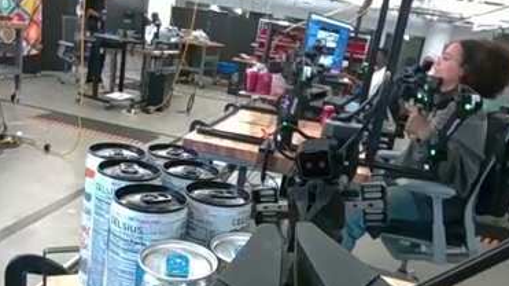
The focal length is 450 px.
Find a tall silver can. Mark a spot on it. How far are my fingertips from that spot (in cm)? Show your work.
Where the fingertips would meet: at (282, 248), depth ≈ 11.0 cm
Tall silver can: at (185, 172), depth ≈ 39.4 cm
Forward = object depth − fingertip depth = 39.4 − 11.0 = 28.4 cm
Right of the fingertips ≈ -5.9 cm
Down from the fingertips ≈ -1.7 cm
Distance = √(forward² + right² + down²) = √(28.4² + (-5.9)² + (-1.7)²) = 29.1 cm
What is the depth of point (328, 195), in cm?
57.9
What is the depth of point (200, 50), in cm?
559.9
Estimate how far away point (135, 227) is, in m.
0.307
